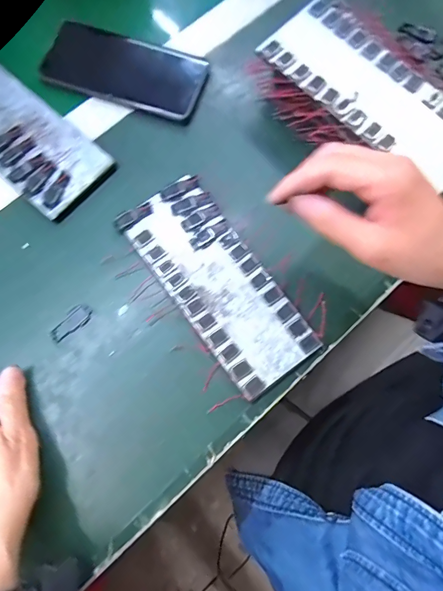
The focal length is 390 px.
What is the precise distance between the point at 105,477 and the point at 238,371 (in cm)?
13.8

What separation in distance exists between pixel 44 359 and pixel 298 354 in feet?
0.723

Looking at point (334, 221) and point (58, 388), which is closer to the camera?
point (334, 221)

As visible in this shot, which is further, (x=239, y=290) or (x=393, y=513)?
(x=239, y=290)

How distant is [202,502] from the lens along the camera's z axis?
0.965 metres

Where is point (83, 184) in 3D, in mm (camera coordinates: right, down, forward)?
(-129, -104, 370)

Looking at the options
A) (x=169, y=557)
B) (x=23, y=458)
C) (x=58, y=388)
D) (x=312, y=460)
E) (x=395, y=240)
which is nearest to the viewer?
(x=395, y=240)

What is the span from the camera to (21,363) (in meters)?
0.344

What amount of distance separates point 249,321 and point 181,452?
4.85 inches

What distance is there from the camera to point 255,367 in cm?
33.5

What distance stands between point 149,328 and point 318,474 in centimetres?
24.0

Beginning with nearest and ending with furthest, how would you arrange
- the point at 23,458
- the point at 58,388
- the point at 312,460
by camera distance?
the point at 23,458 → the point at 58,388 → the point at 312,460

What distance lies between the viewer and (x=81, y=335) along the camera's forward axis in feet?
1.138

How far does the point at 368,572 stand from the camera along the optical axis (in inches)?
9.23

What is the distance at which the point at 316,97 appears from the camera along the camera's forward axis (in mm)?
336

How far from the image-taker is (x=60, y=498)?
1.034ft

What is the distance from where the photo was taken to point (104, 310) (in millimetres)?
353

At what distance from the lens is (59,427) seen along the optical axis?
1.078ft

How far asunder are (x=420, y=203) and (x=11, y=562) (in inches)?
13.34

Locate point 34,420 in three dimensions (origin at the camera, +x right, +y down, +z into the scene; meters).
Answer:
(-0.155, 0.104, 0.326)

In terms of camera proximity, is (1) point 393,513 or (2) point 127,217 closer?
(1) point 393,513

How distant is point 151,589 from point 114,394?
82.8 cm

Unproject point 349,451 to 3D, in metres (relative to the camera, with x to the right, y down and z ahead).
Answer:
(0.134, 0.162, 0.410)
